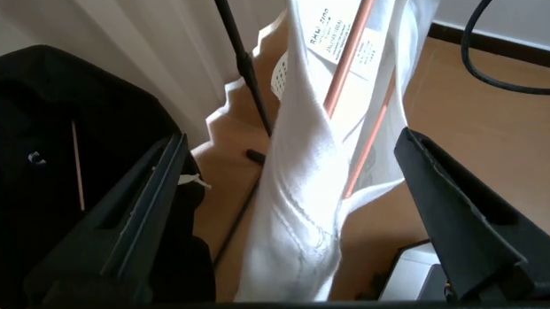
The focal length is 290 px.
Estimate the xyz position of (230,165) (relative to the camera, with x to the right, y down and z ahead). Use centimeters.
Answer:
(-21.1, 4.9, 134.7)

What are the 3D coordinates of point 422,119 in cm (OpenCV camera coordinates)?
(64.7, -15.3, 129.4)

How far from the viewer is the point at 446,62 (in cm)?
135.6

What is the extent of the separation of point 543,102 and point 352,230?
0.947m

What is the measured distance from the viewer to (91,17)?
613mm

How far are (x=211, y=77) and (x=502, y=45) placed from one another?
4.078 ft

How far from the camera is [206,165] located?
4.472 feet

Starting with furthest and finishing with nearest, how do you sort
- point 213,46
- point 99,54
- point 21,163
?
point 213,46 → point 99,54 → point 21,163

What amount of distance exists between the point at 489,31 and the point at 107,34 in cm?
143.9

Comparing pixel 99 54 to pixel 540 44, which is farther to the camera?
pixel 540 44

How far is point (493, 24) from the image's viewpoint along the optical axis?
3.932ft

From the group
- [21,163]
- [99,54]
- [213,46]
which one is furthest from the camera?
[213,46]

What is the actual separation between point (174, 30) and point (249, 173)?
2.253 ft

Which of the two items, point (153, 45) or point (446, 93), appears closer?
point (153, 45)

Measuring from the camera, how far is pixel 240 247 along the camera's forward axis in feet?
3.988

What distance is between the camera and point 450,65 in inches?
53.00

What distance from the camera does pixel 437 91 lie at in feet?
4.336

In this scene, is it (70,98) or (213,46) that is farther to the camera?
(213,46)

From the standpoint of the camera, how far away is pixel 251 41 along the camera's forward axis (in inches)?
47.48

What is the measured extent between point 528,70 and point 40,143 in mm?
1679

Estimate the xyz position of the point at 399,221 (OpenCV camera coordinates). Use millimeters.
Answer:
(497, 270, 1172)

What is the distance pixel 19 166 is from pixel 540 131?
159.9 centimetres

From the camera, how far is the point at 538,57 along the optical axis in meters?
1.226
